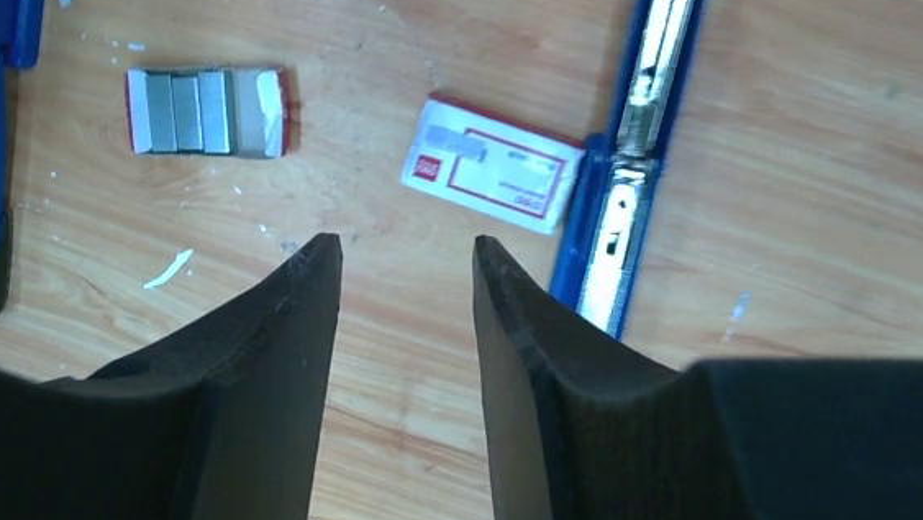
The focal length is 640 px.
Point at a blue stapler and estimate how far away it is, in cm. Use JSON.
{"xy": [595, 266], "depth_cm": 25.1}
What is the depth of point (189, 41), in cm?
28.6
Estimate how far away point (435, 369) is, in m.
0.299
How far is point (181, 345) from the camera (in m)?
0.083
